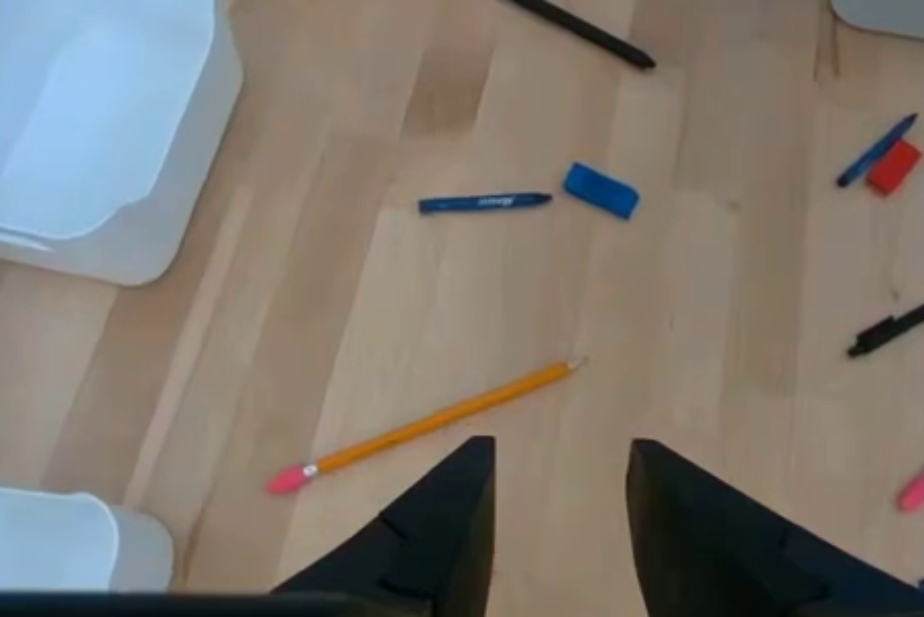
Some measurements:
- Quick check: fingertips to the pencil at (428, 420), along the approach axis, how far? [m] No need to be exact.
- 0.26 meters.
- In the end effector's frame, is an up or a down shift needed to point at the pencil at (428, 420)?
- Down.
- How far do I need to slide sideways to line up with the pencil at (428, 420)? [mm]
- 56 millimeters to the left.
